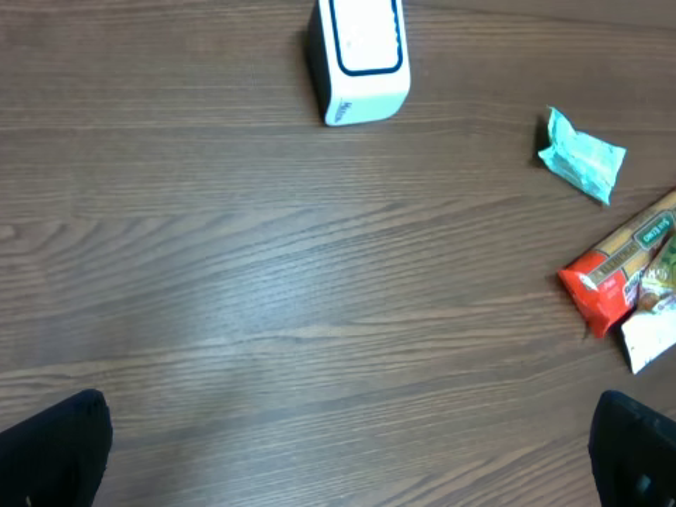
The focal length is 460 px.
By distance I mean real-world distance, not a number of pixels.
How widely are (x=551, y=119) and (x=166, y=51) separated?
0.451 metres

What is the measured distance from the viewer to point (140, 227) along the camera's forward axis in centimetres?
42.4

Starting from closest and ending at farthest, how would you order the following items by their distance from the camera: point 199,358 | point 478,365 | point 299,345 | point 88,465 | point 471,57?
point 88,465
point 199,358
point 299,345
point 478,365
point 471,57

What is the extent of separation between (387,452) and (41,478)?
416mm

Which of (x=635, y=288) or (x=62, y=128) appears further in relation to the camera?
(x=635, y=288)

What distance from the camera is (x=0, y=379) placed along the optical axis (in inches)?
14.56

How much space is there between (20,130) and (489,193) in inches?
19.22

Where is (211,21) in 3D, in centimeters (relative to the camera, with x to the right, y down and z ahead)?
(-13.4, -24.7, 48.7)

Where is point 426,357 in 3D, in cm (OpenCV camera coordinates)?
(9.3, 10.9, 47.9)

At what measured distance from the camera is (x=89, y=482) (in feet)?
0.289

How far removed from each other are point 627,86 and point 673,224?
220mm

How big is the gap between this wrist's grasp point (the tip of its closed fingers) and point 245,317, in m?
0.352

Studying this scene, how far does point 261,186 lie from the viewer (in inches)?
18.33

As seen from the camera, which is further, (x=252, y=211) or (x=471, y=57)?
(x=471, y=57)

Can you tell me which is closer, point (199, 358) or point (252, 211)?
point (199, 358)

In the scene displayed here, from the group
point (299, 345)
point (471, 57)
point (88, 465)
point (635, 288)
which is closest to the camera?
point (88, 465)

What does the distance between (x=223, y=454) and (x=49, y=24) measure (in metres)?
0.436

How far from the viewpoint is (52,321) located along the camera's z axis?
1.275ft

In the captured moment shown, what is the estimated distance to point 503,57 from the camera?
59.7 cm

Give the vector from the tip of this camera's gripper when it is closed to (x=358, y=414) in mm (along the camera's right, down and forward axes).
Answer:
(20, 124, 352)

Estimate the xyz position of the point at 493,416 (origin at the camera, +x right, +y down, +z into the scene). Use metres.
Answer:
(0.167, 0.175, 0.488)

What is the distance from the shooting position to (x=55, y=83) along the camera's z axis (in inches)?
16.88

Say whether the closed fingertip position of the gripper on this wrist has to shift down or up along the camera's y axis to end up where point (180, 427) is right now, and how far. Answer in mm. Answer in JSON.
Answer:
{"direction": "down", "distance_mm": 118}

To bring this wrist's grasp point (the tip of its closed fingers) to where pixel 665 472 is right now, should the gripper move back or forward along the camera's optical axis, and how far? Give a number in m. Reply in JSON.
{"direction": "back", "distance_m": 0.026}

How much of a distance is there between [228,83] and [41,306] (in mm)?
277

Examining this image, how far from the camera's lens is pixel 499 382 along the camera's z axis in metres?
0.498

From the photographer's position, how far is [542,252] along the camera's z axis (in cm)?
55.1
